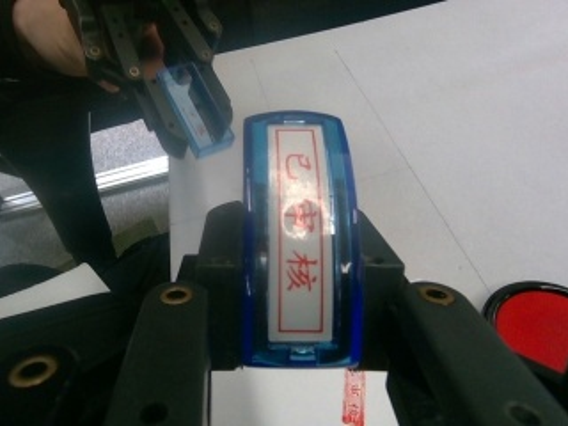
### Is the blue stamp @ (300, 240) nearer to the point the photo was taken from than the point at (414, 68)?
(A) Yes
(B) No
A

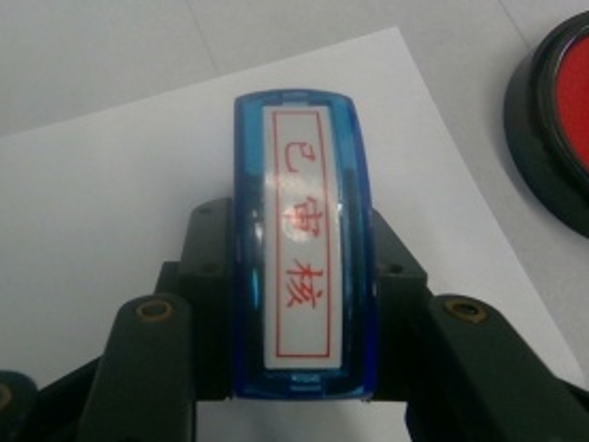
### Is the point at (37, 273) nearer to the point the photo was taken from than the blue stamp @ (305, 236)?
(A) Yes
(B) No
B

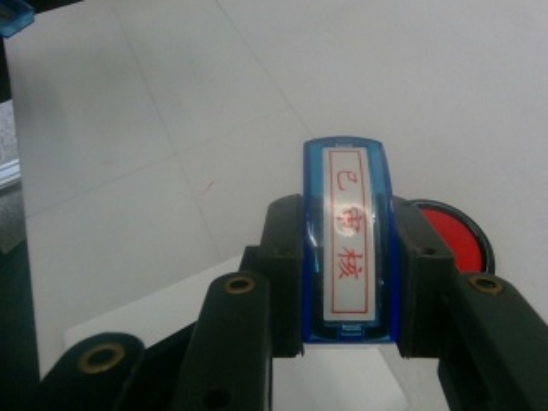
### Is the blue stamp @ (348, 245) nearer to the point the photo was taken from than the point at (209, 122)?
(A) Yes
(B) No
A

